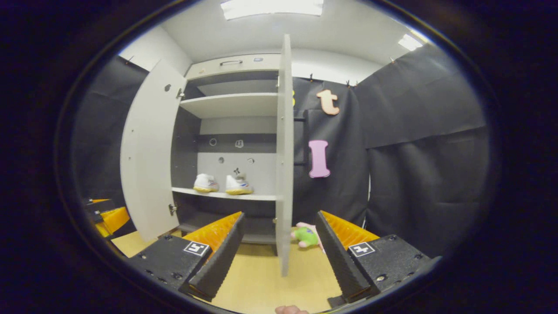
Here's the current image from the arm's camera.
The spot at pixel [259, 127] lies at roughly 0.76 meters from the camera.
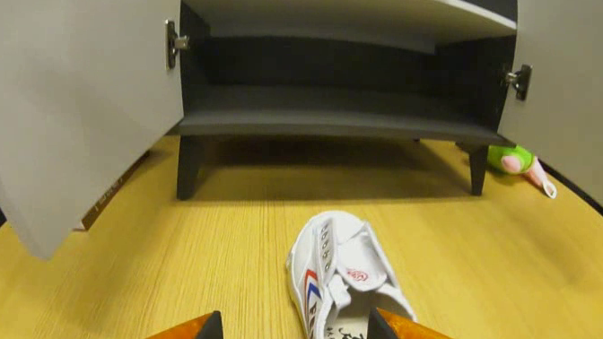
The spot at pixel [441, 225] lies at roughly 0.34 meters from the camera.
